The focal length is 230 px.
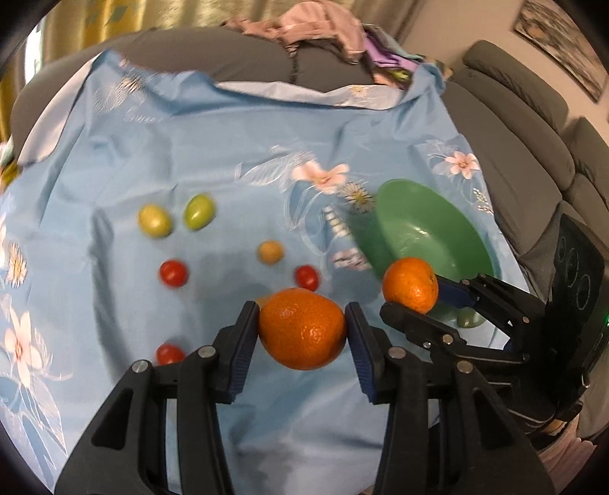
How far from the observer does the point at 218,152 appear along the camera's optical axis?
332mm

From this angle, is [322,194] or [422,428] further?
[322,194]

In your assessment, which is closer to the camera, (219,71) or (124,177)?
(124,177)

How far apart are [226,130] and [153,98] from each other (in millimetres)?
193

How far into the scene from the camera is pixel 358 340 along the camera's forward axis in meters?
0.090

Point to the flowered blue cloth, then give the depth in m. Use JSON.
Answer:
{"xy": [247, 152], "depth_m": 0.355}

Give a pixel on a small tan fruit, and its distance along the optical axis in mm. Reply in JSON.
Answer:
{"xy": [270, 252], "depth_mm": 245}

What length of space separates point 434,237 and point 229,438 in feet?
1.263

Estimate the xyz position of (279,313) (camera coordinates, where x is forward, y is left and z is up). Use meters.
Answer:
(0.103, 0.012, -0.030)

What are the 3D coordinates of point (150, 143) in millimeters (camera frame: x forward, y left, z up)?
(272, 237, 161)

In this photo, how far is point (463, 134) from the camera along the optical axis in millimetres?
601

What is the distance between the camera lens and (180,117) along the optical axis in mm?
387

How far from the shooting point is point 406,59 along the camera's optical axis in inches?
19.24

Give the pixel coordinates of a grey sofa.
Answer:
(513, 126)

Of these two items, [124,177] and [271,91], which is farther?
[271,91]

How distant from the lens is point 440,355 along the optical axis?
10.5 centimetres

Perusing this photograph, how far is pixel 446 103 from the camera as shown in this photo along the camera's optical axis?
0.626 m

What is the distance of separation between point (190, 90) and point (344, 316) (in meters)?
0.506

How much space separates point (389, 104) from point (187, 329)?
2.355ft

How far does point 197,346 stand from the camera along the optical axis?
0.603 feet
